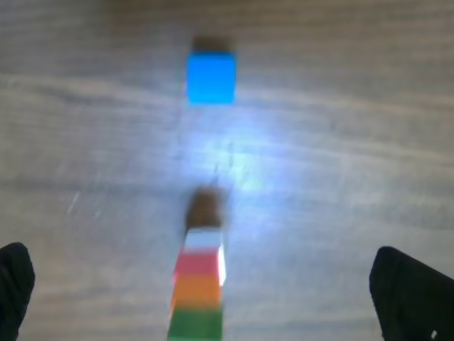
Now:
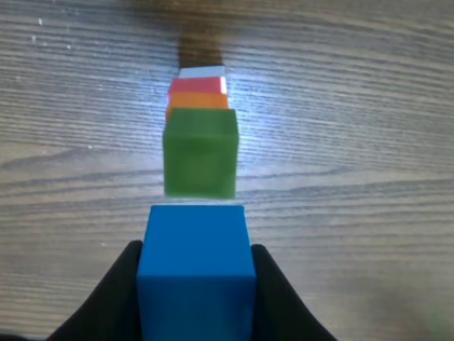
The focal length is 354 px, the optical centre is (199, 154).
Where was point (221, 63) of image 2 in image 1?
[220, 225]
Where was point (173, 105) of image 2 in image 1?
[176, 295]
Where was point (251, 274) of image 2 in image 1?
on the gripper
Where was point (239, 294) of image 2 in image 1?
on the gripper
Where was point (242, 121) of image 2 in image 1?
[239, 268]
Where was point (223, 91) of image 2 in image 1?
[218, 267]
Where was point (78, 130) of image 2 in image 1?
[102, 272]
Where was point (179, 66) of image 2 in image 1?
[186, 224]
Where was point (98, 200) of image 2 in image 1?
[118, 326]
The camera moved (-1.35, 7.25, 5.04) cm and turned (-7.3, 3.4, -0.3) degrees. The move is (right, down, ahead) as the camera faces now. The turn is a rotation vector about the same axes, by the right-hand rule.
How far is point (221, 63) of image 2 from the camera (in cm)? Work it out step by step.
Match in image 1: (220, 225)
Lens distortion: small
Corrected for the turn = (220, 225) rotated by (7.3, -3.4, 0.3) degrees = (199, 179)
Shift in y = 179 - 63 = 116 px
Pixels from centre = 179 - 154 = 25 px
Depth = (focal length · move down - pixels from centre · move ahead) / shift = (354 · 7.25 - 25 · 5.04) / 116 = (2566.5 - 126) / 116 = 2440.5 / 116 = 21.0 cm
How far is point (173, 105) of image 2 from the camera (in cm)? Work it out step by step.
Match in image 1: (176, 295)
Lens distortion: small
Corrected for the turn = (176, 295) rotated by (7.3, -3.4, 0.3) degrees = (156, 245)
Shift in y = 245 - 105 = 140 px
Pixels from centre = 245 - 154 = 91 px
Depth = (focal length · move down - pixels from centre · move ahead) / shift = (354 · 7.25 - 91 · 5.04) / 140 = (2566.5 - 458.64) / 140 = 2107.86 / 140 = 15.1 cm
